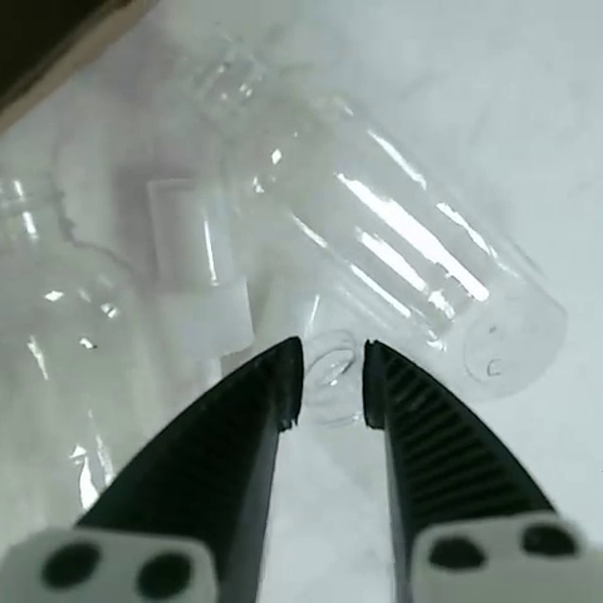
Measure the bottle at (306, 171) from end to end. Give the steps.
Physical size ≈ 16.2 cm
Edges: (180, 60), (539, 375)
Size in pixels = √((539 - 180)² + (375 - 60)²) = 478 px
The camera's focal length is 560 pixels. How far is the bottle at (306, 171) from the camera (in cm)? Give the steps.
Distance = focal length × physical size / size in pixels = 560 × 16.2 / 478 = 19.0 cm
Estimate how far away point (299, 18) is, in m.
0.16
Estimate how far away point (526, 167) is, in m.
0.19
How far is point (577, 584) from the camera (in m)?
0.07
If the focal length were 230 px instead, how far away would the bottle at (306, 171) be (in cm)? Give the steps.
Distance = focal length × physical size / size in pixels = 230 × 16.2 / 478 = 7.8 cm
